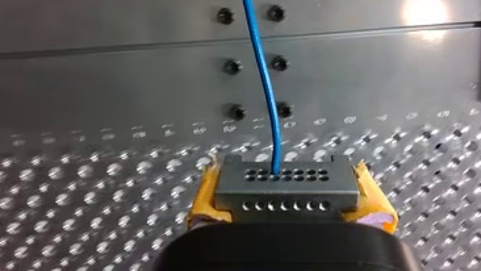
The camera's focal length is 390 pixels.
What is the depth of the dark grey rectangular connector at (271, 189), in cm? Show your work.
Actual span ≈ 4.1 cm
Opposite edges: (217, 188), (358, 191)
Span in pixels = sqrt((358 - 217)^2 + (191 - 188)^2) = 141 px
Depth = focal length * actual span / span in pixels = 390 * 4.1 / 141 = 11.3 cm
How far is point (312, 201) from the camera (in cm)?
11.4
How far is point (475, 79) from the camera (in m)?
0.252
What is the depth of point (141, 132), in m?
0.260
